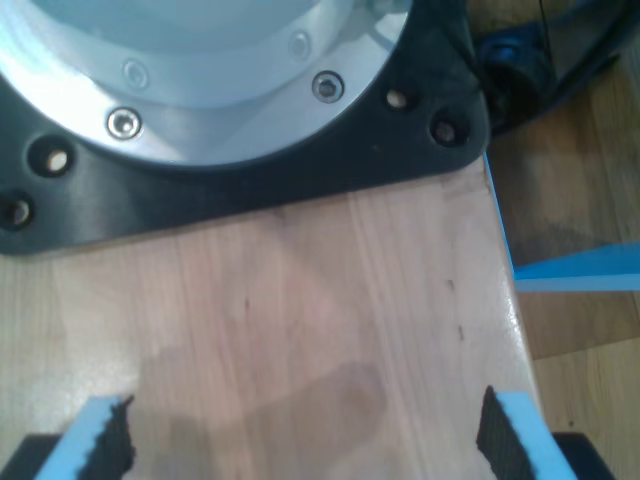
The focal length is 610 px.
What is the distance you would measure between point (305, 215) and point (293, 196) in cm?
1.1

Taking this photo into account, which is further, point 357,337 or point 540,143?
point 540,143

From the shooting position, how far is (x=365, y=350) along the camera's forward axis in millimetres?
177

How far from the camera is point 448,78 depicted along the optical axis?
0.584 feet

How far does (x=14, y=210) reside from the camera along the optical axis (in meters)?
0.167

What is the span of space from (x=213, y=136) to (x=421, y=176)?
0.062 m

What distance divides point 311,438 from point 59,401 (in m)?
0.070

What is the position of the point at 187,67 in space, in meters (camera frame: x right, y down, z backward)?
(-0.023, -0.031, -0.107)

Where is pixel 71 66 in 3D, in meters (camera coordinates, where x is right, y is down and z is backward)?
(-0.049, -0.035, -0.121)

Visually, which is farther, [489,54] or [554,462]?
[489,54]

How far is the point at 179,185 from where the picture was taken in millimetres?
155

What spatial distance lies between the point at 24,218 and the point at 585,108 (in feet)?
3.440

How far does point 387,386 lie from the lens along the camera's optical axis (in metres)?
0.177

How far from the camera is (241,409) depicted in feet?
0.567

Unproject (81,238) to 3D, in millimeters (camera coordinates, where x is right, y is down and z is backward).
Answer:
(-65, -2, -166)

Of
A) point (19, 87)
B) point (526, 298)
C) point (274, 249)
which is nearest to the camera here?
point (19, 87)

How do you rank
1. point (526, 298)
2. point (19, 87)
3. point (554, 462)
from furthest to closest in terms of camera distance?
point (526, 298) → point (19, 87) → point (554, 462)

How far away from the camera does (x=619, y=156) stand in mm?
1046

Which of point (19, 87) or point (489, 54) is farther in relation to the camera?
point (489, 54)

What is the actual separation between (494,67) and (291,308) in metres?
0.090

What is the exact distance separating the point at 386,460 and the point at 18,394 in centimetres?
10.3

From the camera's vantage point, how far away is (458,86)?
17.8 centimetres

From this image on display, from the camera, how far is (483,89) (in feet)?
0.589
